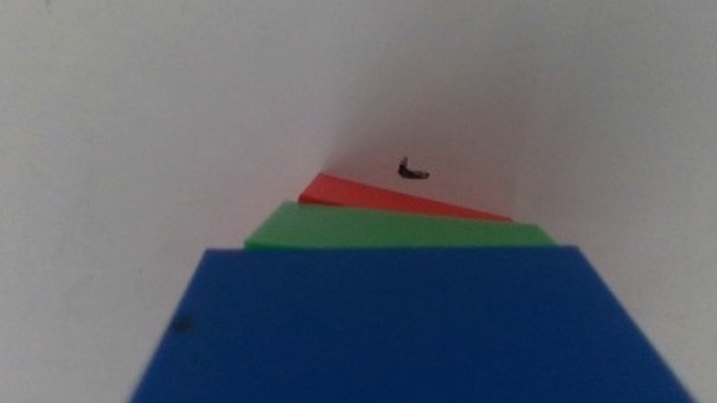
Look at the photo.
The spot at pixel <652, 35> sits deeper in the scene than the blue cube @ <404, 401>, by 138 mm.
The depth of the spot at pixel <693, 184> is 219 mm.
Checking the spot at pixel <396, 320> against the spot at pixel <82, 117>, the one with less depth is the spot at pixel <396, 320>.
